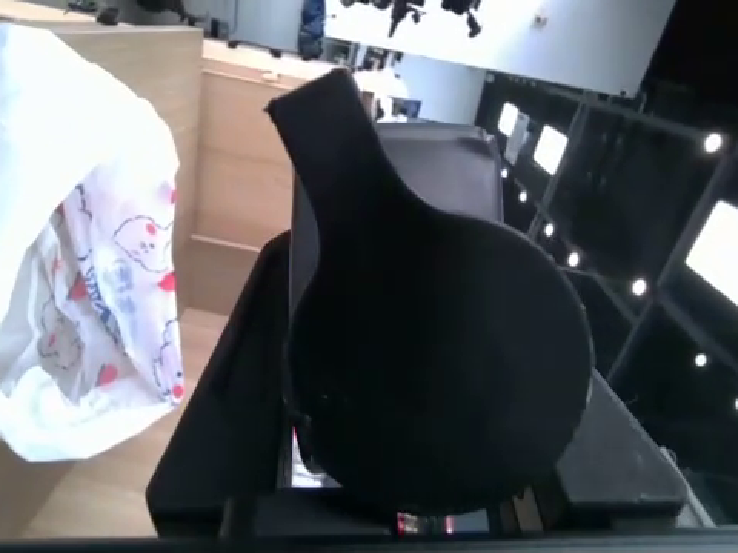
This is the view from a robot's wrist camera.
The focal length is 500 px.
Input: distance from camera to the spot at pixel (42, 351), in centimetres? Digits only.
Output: 44.4
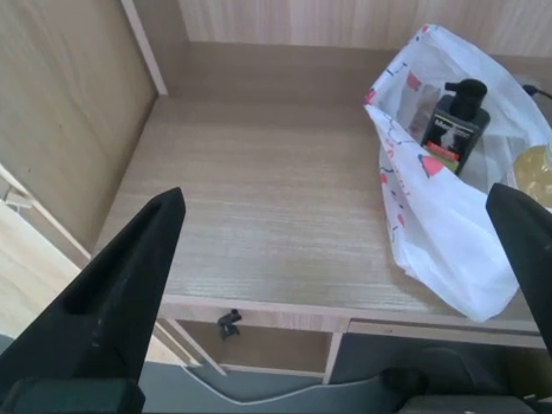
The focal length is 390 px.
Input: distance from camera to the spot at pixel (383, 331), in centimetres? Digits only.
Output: 53.2
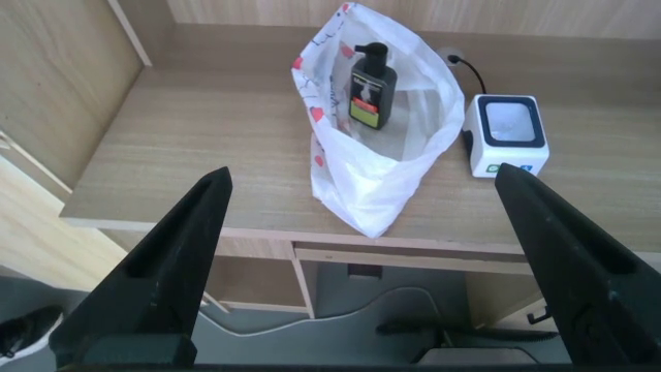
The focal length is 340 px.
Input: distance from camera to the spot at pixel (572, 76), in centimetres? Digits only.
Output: 62.9
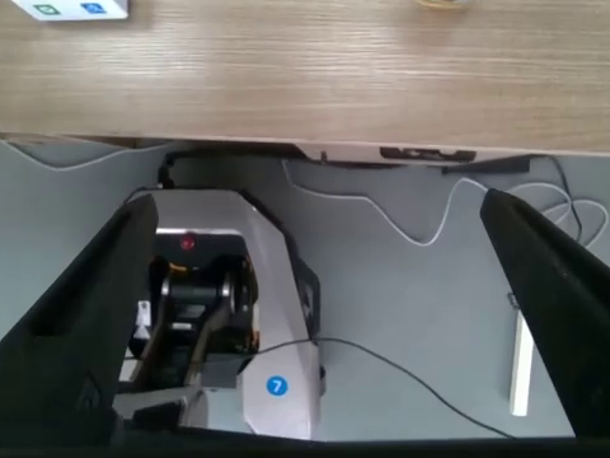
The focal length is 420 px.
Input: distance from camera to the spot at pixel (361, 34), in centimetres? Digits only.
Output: 38.6
